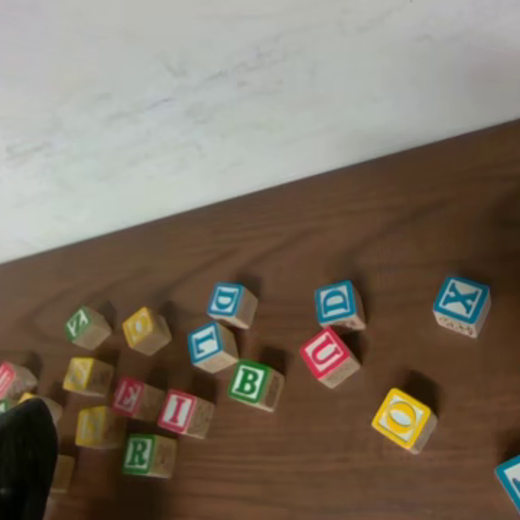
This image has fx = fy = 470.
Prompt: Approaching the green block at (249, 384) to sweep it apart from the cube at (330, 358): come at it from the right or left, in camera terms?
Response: Right.

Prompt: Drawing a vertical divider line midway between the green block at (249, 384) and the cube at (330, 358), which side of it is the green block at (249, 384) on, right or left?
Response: Left.

